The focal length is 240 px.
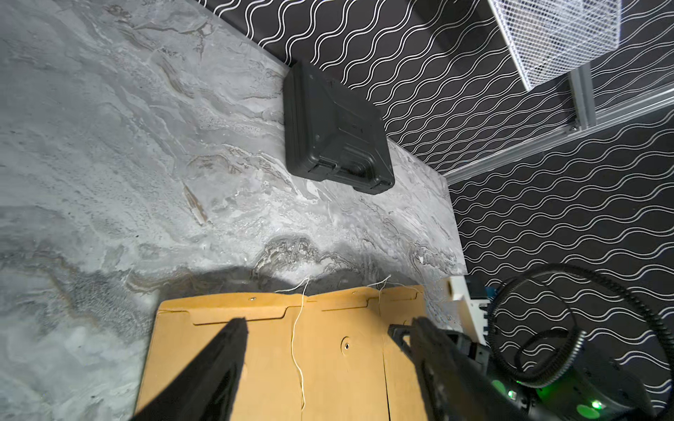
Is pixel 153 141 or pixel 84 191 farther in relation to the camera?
pixel 153 141

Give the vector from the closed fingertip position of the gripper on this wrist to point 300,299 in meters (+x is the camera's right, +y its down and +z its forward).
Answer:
(-0.043, 0.075, 0.221)

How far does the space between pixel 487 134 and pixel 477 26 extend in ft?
1.216

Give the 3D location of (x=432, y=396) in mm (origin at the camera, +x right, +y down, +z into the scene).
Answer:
(35, 64, 82)

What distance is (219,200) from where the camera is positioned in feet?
0.975

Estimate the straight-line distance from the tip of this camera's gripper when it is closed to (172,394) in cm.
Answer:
5.4

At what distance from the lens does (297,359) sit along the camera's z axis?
30.4 cm

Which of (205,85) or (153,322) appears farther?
(205,85)

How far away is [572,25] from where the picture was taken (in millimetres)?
308

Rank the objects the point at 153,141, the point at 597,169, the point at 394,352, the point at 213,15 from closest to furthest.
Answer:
the point at 153,141 < the point at 213,15 < the point at 394,352 < the point at 597,169

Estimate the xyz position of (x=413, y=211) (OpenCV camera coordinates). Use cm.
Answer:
(21.9, 3.1, 63.8)

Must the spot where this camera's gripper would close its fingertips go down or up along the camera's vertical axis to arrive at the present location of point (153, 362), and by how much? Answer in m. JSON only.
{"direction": "down", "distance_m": 0.087}

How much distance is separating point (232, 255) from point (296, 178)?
15.5 centimetres

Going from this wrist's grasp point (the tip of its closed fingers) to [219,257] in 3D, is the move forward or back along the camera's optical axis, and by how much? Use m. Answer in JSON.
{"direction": "forward", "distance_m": 0.183}

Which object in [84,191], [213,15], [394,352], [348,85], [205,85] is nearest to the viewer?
[84,191]

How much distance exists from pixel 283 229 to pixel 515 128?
0.764 m

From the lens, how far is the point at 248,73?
38.7cm

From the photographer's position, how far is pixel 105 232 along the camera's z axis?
218 mm

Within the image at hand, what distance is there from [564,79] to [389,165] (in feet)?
1.578

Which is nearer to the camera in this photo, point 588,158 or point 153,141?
point 153,141

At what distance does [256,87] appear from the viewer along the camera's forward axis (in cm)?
39.0

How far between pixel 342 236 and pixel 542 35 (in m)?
0.395

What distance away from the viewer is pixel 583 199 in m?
0.646

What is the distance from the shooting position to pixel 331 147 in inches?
14.78

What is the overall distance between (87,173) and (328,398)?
368mm

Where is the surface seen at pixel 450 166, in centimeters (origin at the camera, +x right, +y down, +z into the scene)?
(44.6, -11.5, 88.4)

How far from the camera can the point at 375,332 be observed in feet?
1.341
